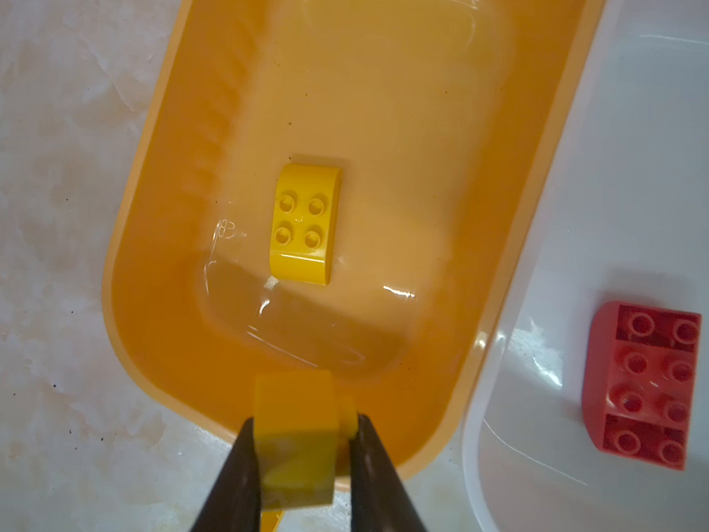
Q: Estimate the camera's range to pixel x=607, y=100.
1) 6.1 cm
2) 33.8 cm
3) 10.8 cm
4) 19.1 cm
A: 4
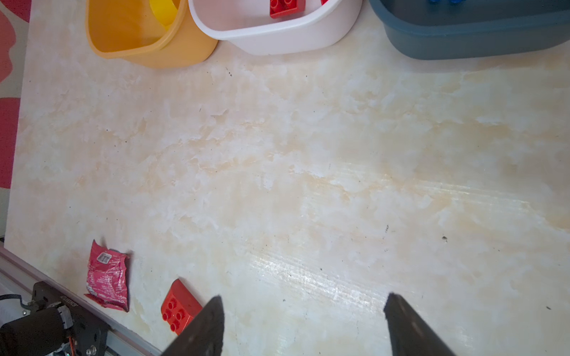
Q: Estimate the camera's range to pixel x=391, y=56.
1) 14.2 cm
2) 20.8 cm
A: 2
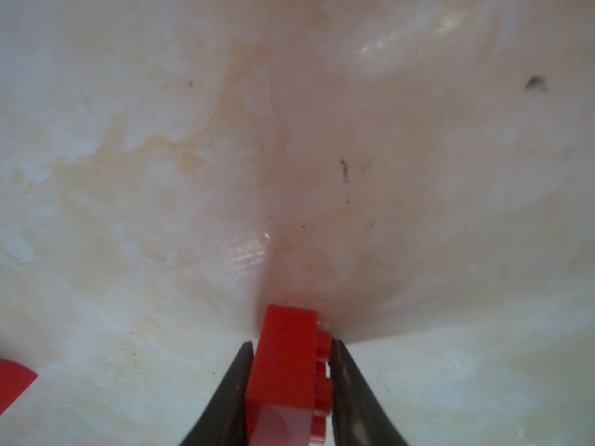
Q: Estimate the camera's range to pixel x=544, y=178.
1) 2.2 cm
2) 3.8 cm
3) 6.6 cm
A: 3
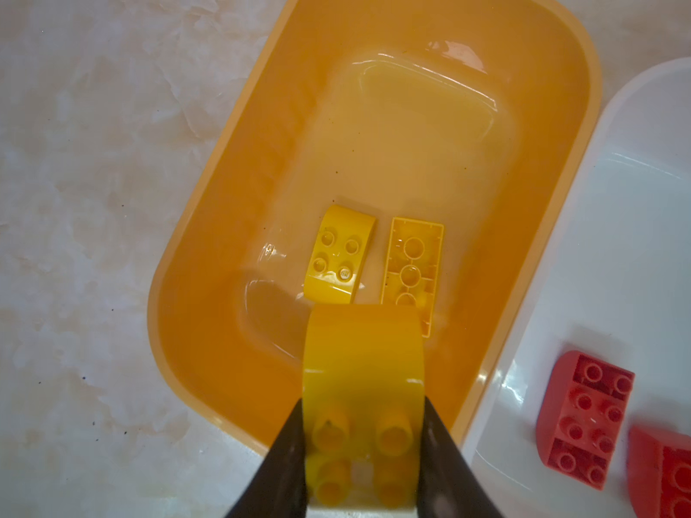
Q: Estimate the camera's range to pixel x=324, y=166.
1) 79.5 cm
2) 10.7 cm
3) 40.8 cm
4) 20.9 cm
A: 4
